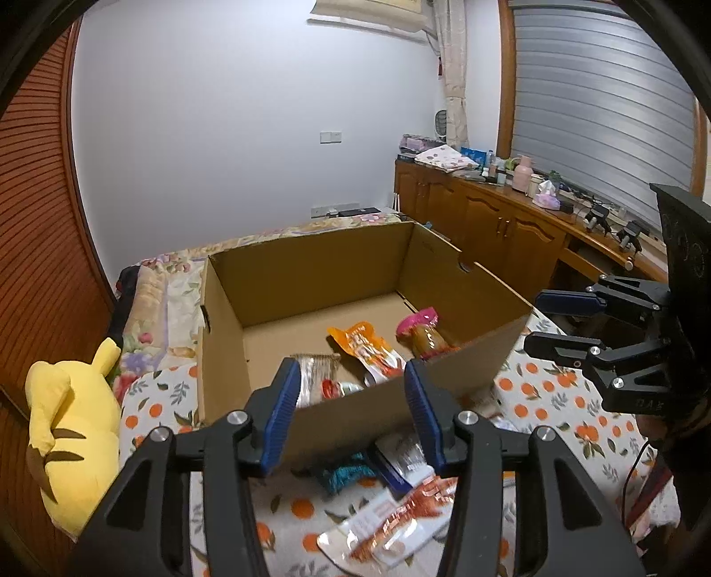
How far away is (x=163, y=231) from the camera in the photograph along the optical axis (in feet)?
5.244

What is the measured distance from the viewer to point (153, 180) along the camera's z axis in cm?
137.0

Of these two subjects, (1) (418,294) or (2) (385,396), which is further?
(1) (418,294)

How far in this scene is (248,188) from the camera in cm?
174.9

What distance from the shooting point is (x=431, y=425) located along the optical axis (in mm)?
75

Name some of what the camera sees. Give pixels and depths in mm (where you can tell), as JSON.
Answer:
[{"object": "pink-topped pack", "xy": [423, 332], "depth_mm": 338}, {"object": "open cardboard box", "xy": [466, 354], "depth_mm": 201}, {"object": "wooden cabinet", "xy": [501, 223], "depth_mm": 1359}, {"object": "orange snack pouch", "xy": [364, 346], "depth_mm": 336}, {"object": "silvery pack", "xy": [317, 377], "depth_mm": 283}, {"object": "yellow plush toy", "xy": [67, 426]}]

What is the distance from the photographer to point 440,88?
178.8 cm

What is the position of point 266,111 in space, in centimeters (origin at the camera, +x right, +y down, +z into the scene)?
(-59.2, -124.4, 148.5)

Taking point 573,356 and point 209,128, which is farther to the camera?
point 209,128

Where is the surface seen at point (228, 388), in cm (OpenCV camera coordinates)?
(-11.0, 8.3, 21.2)

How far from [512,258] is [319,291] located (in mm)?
1362

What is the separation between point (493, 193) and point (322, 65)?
4.802 ft

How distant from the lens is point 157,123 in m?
1.163

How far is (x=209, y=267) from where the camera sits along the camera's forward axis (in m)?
0.286

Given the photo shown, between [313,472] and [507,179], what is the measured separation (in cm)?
193.6

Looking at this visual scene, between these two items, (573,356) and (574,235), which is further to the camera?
(574,235)

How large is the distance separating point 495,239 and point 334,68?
1.632m

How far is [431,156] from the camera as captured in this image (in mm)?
1721
